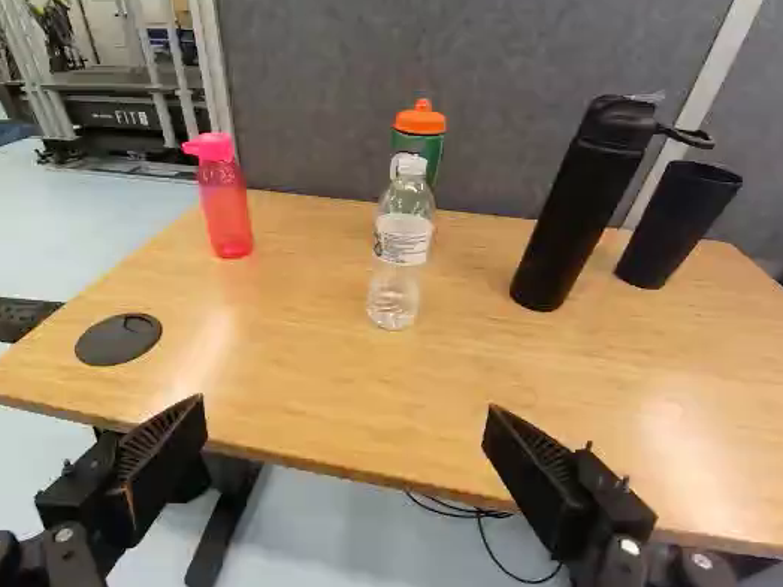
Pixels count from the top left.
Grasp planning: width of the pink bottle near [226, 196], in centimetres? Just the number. 7.0
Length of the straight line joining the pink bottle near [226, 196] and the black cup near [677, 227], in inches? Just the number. 25.1
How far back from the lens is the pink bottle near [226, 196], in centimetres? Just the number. 52.0
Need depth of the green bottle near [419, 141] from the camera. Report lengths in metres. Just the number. 0.478
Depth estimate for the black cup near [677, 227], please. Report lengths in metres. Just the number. 0.482
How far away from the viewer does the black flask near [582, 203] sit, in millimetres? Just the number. 406
